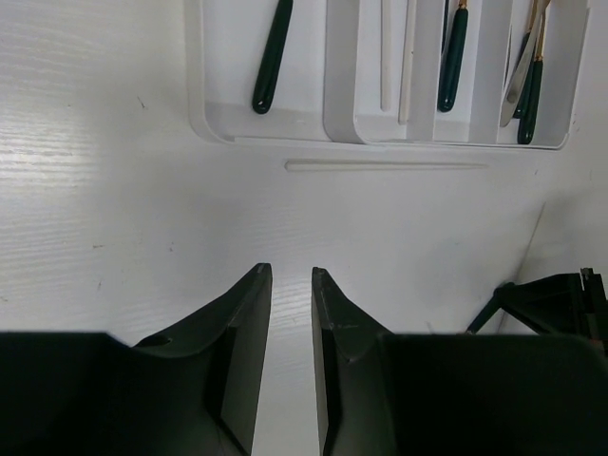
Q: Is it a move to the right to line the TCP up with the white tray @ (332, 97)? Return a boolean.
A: true
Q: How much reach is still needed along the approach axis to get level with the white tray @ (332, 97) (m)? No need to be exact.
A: roughly 0.17 meters
